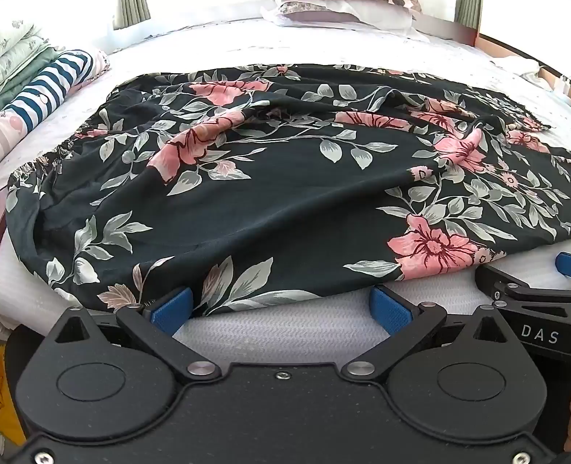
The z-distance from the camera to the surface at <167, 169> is 0.203 meters.
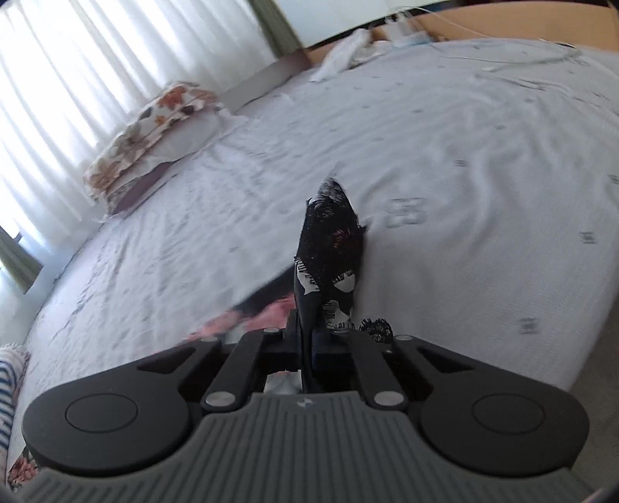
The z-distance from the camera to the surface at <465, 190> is 0.219 meters.
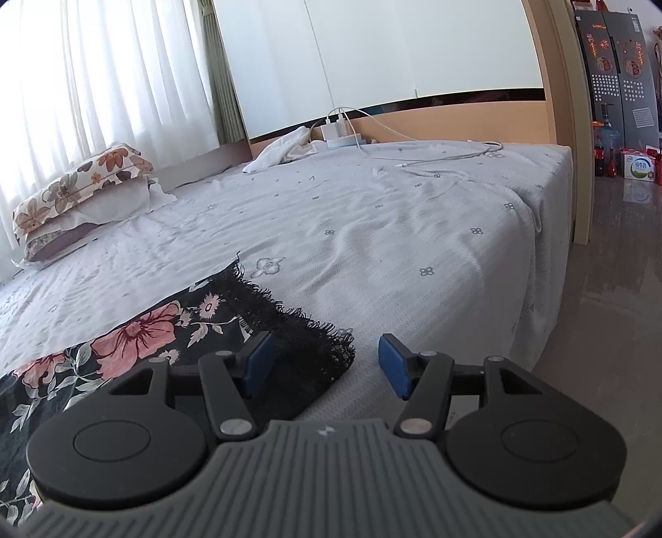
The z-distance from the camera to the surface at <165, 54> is 1.315 meters.
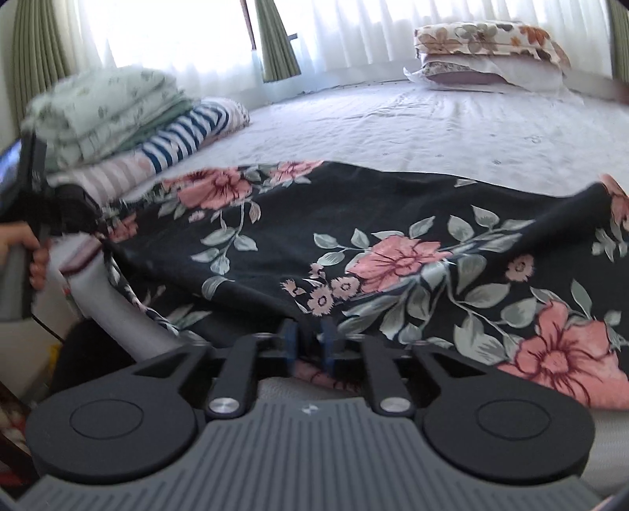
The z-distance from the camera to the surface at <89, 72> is 0.610 meters.
